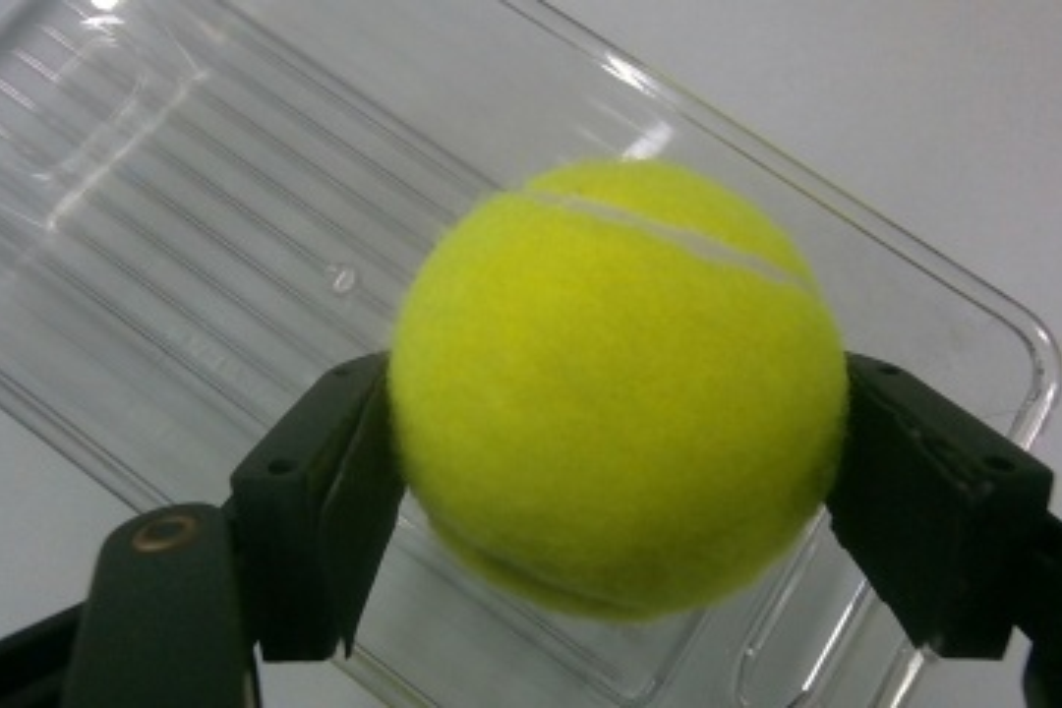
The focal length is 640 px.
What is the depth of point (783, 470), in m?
0.078
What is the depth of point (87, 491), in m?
0.158
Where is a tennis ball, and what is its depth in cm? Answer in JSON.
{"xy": [618, 361], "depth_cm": 7.5}
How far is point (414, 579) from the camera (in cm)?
15.8
